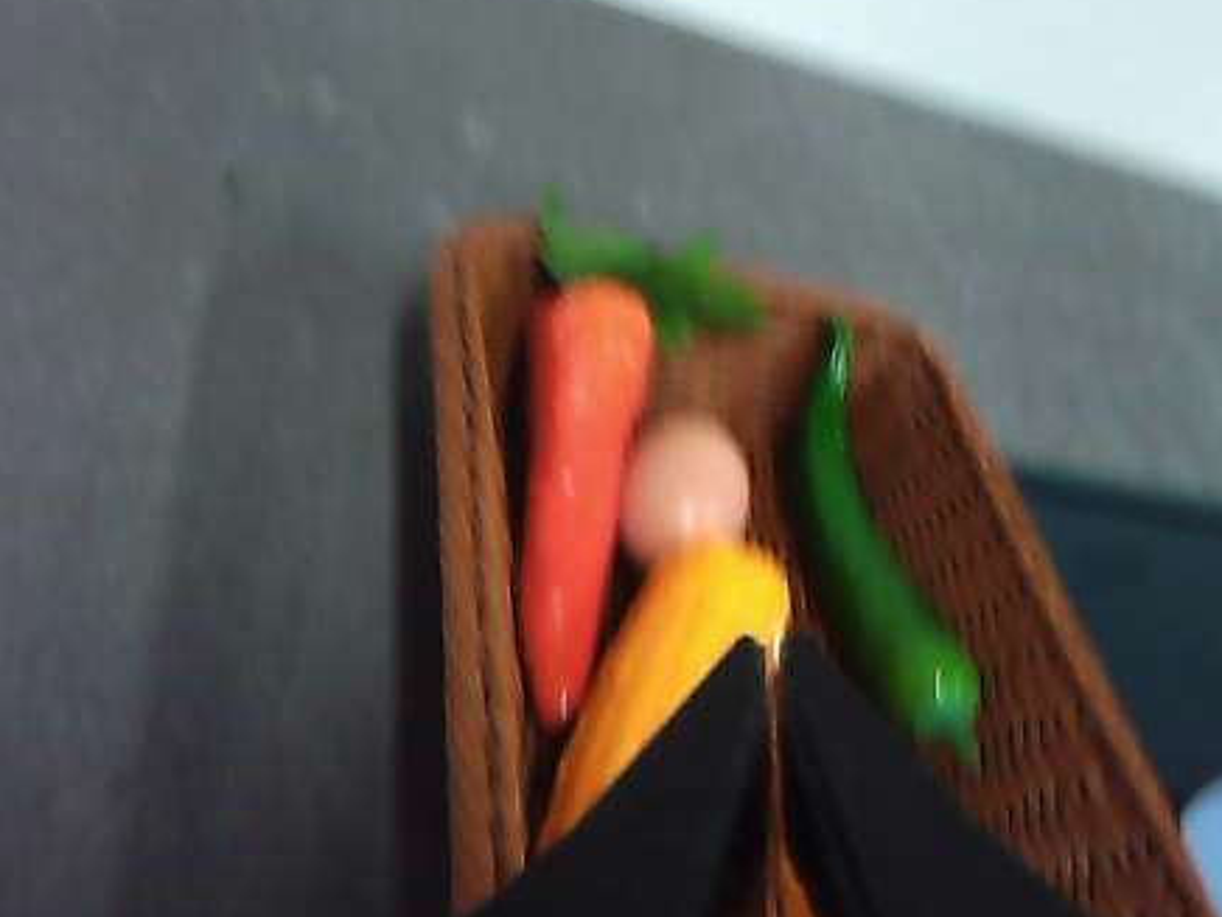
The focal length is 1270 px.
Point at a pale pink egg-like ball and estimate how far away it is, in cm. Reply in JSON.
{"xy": [685, 486], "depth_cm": 39.3}
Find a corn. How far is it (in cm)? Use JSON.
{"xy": [665, 654], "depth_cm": 33.2}
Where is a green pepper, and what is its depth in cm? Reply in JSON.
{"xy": [875, 584], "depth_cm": 41.6}
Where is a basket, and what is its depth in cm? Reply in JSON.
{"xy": [480, 615], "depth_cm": 30.7}
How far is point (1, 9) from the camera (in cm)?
50.2
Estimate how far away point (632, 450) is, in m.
0.405
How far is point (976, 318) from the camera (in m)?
0.653
